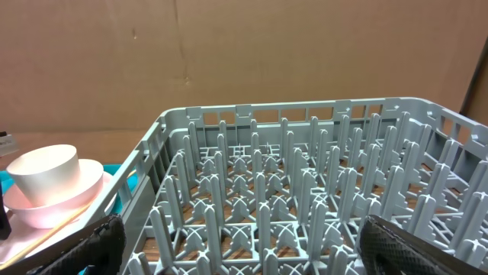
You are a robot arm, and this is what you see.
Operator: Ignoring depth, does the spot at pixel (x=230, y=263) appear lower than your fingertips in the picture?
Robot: yes
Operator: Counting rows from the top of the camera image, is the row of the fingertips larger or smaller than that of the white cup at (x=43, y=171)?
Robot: larger
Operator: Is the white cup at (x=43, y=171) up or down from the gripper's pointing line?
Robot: down
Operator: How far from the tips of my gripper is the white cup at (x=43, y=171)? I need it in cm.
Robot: 32.2 centimetres
